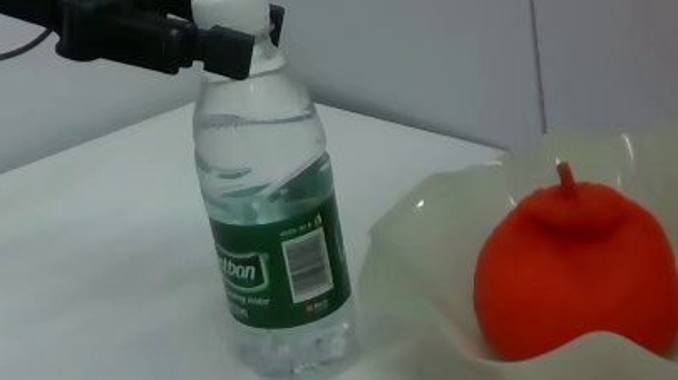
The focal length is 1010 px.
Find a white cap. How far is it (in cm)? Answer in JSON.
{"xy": [236, 5], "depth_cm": 41.8}
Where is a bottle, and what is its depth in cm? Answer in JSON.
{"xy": [263, 164], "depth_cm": 44.0}
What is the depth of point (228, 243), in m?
0.462
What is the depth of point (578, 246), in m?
0.424
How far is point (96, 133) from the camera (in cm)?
94.3
